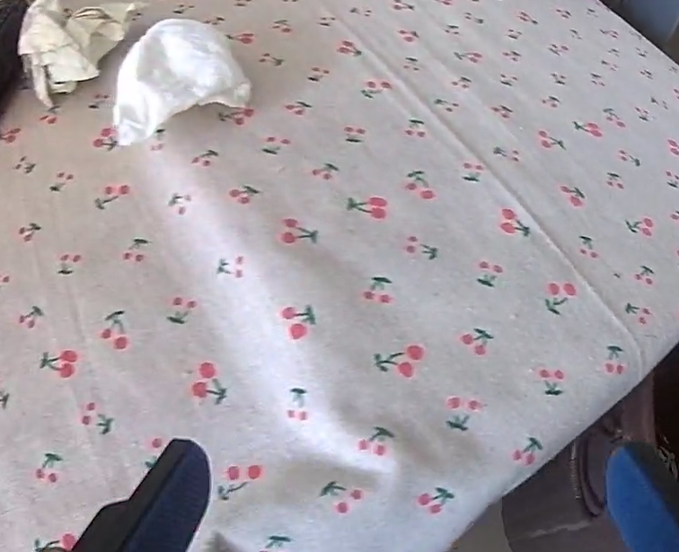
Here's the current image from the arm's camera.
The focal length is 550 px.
point-to-point distance the table at column 269, row 237–the surface at column 300, row 235: 0.013 m
lens-to-table at column 269, row 237 distance: 0.228 m
measured depth of the surface at column 300, row 235: 0.231 m
the surface at column 323, row 263 z-depth: 0.224 m
more remote of the surface at column 106, row 389 and the surface at column 66, row 39: the surface at column 66, row 39
line length the surface at column 106, row 389 to the surface at column 66, row 39: 0.186 m
